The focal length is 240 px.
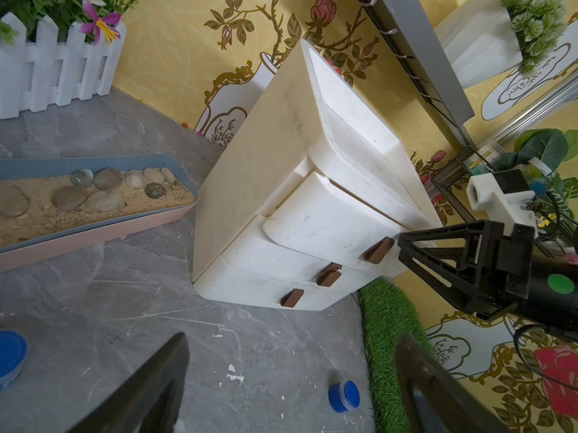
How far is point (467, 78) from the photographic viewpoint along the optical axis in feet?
1.37

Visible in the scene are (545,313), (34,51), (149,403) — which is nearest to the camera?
(149,403)

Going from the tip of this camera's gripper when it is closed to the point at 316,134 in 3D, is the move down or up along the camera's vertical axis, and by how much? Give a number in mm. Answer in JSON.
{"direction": "up", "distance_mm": 115}

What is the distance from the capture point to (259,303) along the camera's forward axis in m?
0.37

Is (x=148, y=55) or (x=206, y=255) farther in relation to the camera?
(x=148, y=55)

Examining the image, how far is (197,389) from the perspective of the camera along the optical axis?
263mm

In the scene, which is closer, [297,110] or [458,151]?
[297,110]

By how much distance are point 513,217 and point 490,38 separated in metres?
0.29

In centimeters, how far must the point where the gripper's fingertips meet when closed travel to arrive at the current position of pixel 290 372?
29.9

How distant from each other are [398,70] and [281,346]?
0.59 m

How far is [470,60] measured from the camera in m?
0.40

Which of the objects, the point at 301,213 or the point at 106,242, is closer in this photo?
the point at 301,213

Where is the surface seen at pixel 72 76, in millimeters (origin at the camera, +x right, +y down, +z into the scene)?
(-296, -179, 323)

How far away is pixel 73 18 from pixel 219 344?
404mm

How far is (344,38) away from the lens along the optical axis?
1.585ft

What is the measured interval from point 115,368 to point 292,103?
0.30 metres

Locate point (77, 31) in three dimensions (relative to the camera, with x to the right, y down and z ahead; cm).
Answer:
(-25.9, -21.2, 28.9)

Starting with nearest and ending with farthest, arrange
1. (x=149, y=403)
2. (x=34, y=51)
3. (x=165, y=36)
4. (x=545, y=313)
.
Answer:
1. (x=149, y=403)
2. (x=545, y=313)
3. (x=34, y=51)
4. (x=165, y=36)

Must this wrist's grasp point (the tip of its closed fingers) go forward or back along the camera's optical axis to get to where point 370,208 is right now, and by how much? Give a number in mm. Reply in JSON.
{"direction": "forward", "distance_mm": 159}

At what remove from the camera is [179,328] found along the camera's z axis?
0.28 m

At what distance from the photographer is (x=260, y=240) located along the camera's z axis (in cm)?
25.8

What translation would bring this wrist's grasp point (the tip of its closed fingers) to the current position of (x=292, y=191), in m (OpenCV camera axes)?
(0.004, -0.071, 0.137)

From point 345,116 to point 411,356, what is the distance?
35.9 centimetres

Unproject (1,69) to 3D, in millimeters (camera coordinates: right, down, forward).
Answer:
(-297, -142, 244)

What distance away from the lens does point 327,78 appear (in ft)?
1.08

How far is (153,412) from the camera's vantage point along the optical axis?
0.08 meters
